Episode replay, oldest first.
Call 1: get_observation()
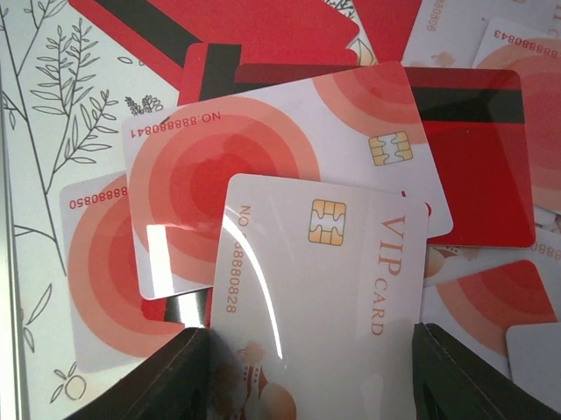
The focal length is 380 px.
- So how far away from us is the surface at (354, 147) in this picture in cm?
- 10.6 cm
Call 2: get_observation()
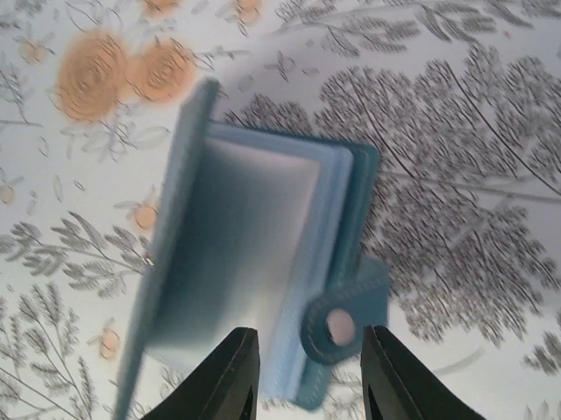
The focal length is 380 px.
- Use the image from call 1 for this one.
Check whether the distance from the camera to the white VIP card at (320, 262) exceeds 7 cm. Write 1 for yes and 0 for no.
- 1
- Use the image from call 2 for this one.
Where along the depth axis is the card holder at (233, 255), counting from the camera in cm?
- 15.6 cm
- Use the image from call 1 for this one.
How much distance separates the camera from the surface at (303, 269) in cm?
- 9.5 cm
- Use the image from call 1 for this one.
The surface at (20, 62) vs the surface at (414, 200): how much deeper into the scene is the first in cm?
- 3.1 cm
